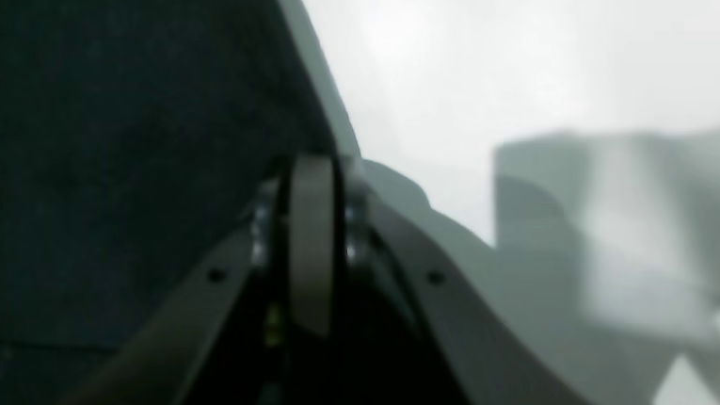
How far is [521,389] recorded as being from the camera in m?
0.062

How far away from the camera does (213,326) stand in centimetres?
7.2

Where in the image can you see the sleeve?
[78,137]

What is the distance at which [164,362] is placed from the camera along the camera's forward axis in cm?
6.5

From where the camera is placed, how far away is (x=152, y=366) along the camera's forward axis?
0.064 metres

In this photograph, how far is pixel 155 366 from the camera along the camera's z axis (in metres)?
0.064

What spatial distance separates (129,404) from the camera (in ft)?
0.188
